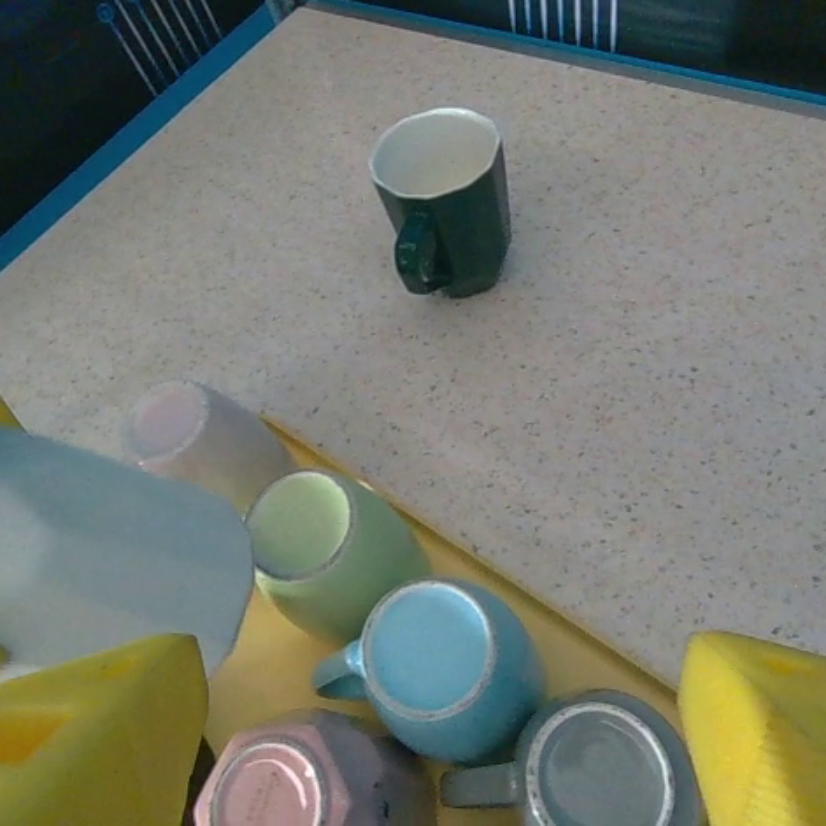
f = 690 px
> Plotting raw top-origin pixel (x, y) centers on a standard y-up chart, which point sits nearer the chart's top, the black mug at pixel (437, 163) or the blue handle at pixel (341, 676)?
The blue handle
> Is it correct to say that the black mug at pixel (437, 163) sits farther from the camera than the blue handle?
Yes
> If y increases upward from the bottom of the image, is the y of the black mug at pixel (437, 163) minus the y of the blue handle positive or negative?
Positive
